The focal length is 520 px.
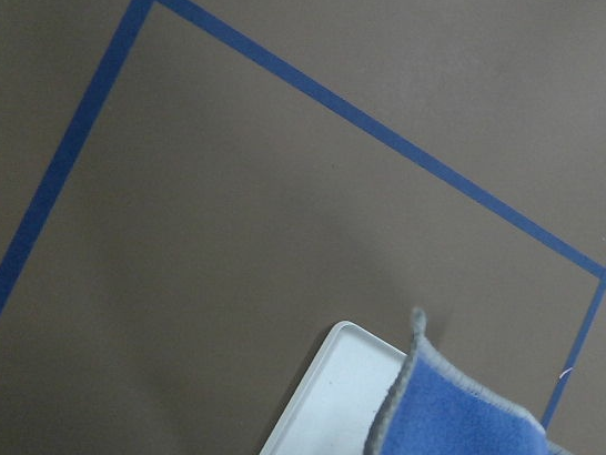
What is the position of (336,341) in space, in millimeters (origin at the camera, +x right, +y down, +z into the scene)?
(22, 75, 339)

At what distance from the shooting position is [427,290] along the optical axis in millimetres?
363

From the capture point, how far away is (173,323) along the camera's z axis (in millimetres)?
303

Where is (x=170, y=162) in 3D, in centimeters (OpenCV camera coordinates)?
(-7.4, -3.6, 29.4)

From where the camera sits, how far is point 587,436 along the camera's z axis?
0.436 m

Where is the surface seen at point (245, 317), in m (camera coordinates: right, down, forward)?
(-0.035, 0.056, 0.318)

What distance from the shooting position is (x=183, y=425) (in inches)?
12.21

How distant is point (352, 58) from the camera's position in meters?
0.327

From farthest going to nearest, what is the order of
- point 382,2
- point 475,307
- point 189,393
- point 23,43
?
1. point 475,307
2. point 382,2
3. point 189,393
4. point 23,43

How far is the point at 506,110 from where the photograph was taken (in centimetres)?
37.2

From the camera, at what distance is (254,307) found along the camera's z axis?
1.047 ft

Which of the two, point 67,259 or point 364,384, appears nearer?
point 67,259

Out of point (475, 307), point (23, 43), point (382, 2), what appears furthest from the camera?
point (475, 307)

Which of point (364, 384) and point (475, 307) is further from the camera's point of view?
point (475, 307)

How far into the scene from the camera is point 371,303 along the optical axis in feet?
1.142

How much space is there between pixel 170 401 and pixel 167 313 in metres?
0.053

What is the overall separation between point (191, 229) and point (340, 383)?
14.3 cm

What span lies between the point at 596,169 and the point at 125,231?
359 millimetres

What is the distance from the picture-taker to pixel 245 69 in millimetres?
304

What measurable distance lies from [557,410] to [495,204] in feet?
0.619

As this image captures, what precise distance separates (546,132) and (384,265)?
0.167 meters

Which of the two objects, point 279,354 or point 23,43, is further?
point 279,354

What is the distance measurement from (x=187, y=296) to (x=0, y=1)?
6.94 inches
